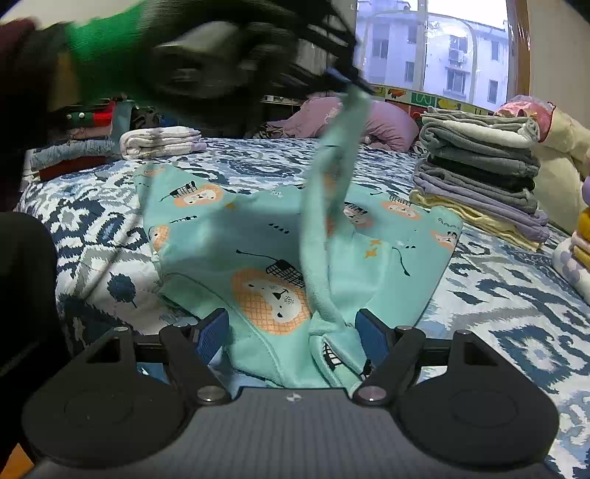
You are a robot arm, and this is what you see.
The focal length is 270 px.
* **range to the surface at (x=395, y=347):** 7.9 centimeters.
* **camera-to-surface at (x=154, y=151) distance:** 60.5 centimeters.
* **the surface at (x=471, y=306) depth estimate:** 20.8 centimeters.
